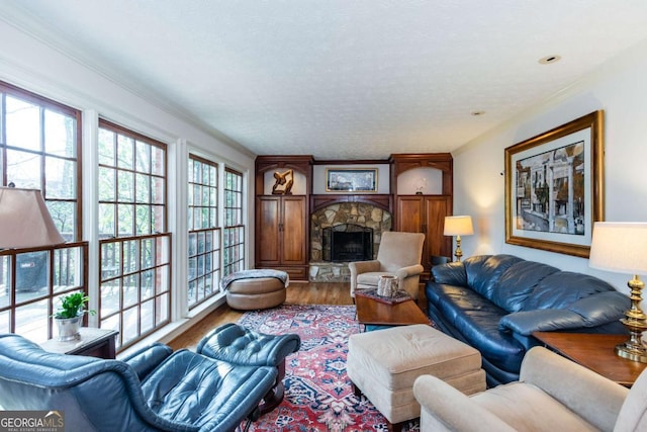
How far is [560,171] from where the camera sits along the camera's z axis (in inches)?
105

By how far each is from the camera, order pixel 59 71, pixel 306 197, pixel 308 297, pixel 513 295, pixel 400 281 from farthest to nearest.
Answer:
pixel 306 197
pixel 308 297
pixel 400 281
pixel 513 295
pixel 59 71

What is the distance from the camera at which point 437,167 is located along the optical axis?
213 inches

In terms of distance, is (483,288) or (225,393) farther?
(483,288)

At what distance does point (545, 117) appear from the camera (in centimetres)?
290

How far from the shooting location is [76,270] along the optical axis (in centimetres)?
206

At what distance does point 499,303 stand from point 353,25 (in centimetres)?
268

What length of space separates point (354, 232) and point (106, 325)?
4.37 m

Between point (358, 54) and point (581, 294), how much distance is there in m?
2.33

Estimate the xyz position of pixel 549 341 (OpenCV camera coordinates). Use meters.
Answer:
(1.30, 0.72, 1.66)

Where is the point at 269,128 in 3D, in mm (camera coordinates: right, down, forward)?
(-716, -1151, 3830)

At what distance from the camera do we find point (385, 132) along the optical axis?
3.94 m

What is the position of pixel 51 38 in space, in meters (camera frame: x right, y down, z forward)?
(-1.64, -1.07, 1.74)

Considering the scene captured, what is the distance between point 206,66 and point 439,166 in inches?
175

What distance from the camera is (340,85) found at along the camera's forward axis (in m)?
2.49

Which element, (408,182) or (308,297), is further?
(408,182)

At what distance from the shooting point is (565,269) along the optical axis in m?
2.61

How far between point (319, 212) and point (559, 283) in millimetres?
4214

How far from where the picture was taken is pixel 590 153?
7.59ft

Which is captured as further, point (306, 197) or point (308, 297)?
point (306, 197)

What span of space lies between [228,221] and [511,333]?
4.03m

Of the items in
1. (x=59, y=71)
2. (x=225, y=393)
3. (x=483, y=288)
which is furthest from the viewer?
(x=483, y=288)

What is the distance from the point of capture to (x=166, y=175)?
10.2 feet
